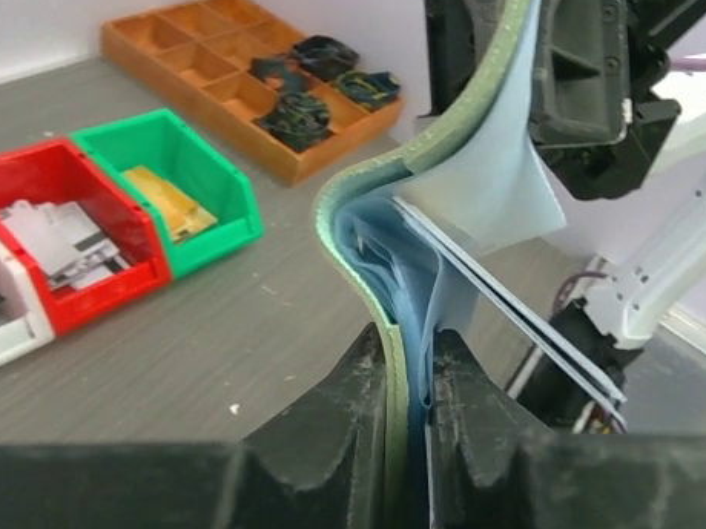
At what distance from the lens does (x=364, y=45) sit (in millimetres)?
1008

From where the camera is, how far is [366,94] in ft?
3.200

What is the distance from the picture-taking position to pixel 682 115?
36.1 cm

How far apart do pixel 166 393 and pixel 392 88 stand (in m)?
0.582

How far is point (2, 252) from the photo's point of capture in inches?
22.77

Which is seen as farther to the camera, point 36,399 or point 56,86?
point 56,86

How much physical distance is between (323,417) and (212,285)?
2.107 feet

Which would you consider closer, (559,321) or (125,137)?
(559,321)

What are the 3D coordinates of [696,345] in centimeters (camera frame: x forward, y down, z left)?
(86.8, 11.2, -47.1)

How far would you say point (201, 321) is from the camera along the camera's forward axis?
681 mm

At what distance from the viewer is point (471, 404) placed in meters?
0.093

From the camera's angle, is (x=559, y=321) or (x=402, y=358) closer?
(x=402, y=358)

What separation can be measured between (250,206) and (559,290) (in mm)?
420

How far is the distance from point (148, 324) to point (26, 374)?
11.2 centimetres

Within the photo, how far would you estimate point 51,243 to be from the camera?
662 mm

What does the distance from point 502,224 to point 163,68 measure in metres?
0.832

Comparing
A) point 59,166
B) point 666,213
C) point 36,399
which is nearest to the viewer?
point 36,399

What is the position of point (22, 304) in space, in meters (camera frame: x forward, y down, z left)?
(0.579, 0.033, 0.273)

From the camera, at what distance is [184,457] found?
36 millimetres

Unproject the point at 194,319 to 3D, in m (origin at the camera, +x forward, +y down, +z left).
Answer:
(0.681, 0.055, 0.156)

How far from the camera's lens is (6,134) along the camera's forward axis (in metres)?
0.789

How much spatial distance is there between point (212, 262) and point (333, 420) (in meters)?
0.668

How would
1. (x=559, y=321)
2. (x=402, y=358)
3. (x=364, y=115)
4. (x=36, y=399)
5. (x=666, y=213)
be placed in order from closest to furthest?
(x=402, y=358)
(x=36, y=399)
(x=559, y=321)
(x=666, y=213)
(x=364, y=115)
